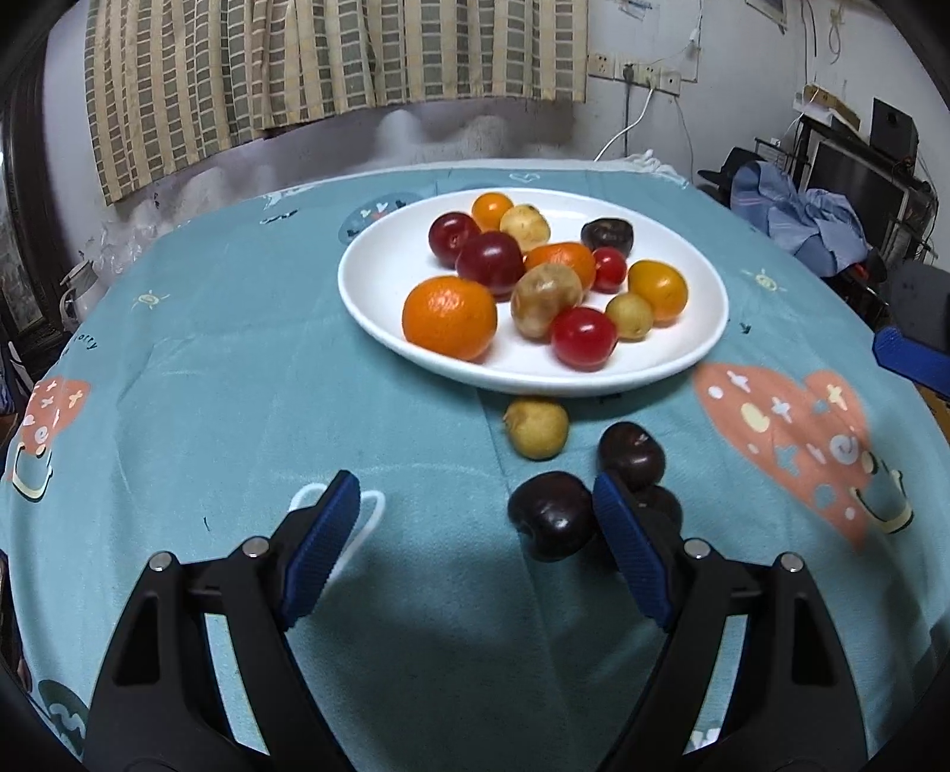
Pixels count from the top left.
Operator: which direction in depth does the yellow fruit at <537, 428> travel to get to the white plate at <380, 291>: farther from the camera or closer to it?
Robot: farther
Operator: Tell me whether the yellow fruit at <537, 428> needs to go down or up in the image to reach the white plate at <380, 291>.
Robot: up
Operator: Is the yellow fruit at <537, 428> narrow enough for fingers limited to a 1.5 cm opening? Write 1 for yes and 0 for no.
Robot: 0
